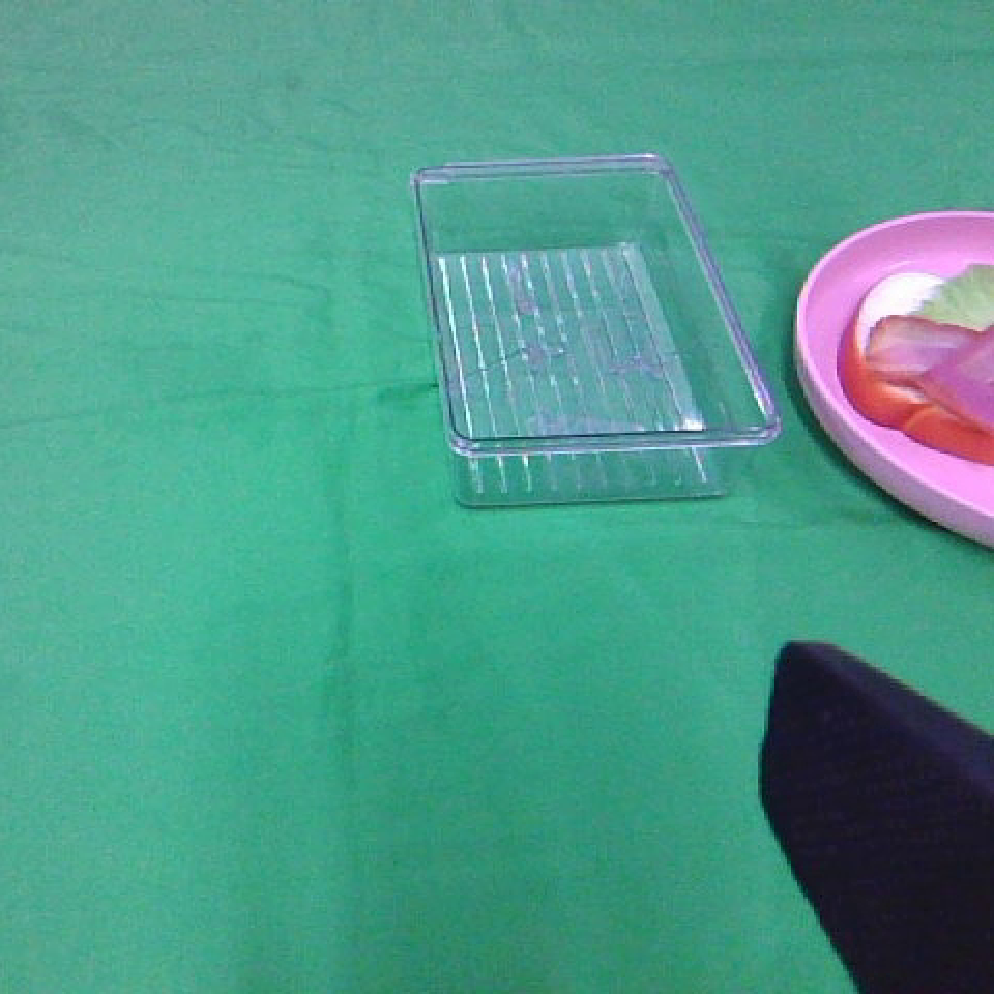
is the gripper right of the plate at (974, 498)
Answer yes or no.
No.

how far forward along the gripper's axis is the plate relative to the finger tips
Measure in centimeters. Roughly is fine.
30 cm.

